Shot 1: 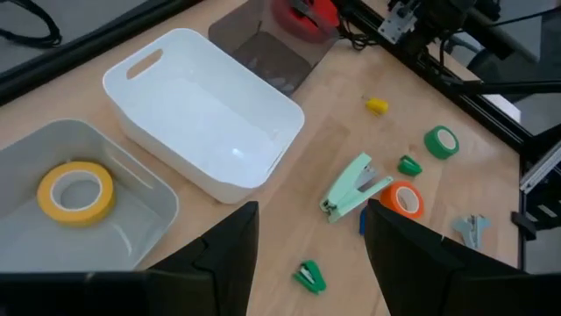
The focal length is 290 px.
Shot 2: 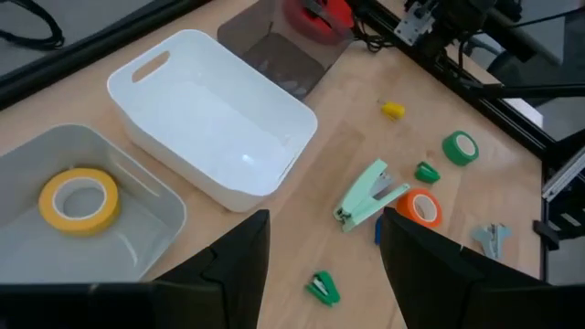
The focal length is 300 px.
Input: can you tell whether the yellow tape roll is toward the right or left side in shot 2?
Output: left
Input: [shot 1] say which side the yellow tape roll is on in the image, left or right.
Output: left
